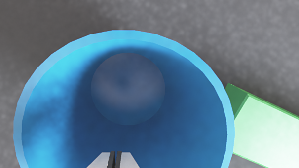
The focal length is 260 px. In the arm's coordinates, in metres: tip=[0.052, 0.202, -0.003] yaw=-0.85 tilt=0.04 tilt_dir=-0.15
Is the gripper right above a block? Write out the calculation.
Block: pixel (265, 132)
Going straight down, the gripper lands at: (122, 108)
Gap right in the picture: about 0.095 m
Gap up in the picture: about -0.007 m
Picture right, in the arm's axes = (cos(yaw), sin(yaw)) = (cos(-0.85), sin(-0.85)) = (0.660, -0.751)
Picture up, in the arm's axes = (-sin(yaw), cos(yaw)) = (0.751, 0.660)
Move = gap right * picture right + gap up * picture up = 0.095 * (0.660, -0.751) + (-0.007) * (0.751, 0.660) = (0.057, -0.076) m
Goal = tip + move = (0.052, 0.202) + (0.057, -0.076) = (0.109, 0.126) m
Length of the move = sqrt(0.057^2 + (-0.076)^2) = 0.095 m
Lined up (within 0.02 m)? 0.095 >= 0.02, so no
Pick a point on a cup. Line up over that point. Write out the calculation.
Cup: pixel (126, 116)
Going straight down, the gripper lands at: (122, 108)
Gap right in the picture: about 0.004 m
Gap up in the picture: about -0.006 m
Picture right, in the arm's axes = (cos(yaw), sin(yaw)) = (cos(-0.85), sin(-0.85)) = (0.660, -0.751)
Picture up, in the arm's axes = (-sin(yaw), cos(yaw)) = (0.751, 0.660)
Move = gap right * picture right + gap up * picture up = 0.004 * (0.660, -0.751) + (-0.006) * (0.751, 0.660) = (-0.002, -0.007) m
Goal = tip + move = (0.052, 0.202) + (-0.002, -0.007) = (0.050, 0.195) m
Length of the move = sqrt((-0.002)^2 + (-0.007)^2) = 0.007 m
Lined up before the move (within 0.02 m)? 0.007 < 0.02, so yes
